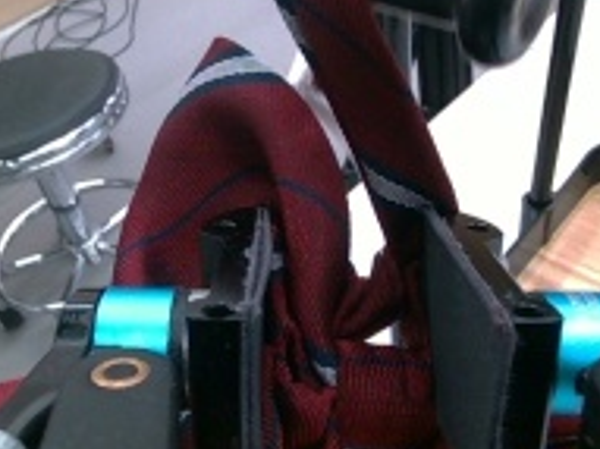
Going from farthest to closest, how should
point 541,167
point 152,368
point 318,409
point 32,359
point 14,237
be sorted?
point 14,237, point 32,359, point 541,167, point 318,409, point 152,368

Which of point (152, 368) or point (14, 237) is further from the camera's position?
point (14, 237)

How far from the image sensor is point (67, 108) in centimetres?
91.5

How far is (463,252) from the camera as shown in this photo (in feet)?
0.304

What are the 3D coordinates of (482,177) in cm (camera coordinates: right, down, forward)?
(9.5, -2.5, 36.1)

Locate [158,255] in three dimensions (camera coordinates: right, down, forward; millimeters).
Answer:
(-25, 6, 119)

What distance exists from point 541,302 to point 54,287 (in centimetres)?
126.7

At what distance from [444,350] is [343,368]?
0.017 meters

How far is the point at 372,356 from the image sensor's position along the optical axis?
0.108 metres

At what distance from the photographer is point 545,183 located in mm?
264

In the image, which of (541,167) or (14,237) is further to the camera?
(14,237)

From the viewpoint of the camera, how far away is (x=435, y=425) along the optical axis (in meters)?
0.103

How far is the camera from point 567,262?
0.889 ft

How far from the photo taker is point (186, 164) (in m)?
0.117

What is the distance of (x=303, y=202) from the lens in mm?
109

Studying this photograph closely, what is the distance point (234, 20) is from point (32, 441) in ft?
6.775

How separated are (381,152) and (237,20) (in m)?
2.012

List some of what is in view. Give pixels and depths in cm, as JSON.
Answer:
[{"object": "dark red striped necktie", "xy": [306, 268], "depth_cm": 10.3}]
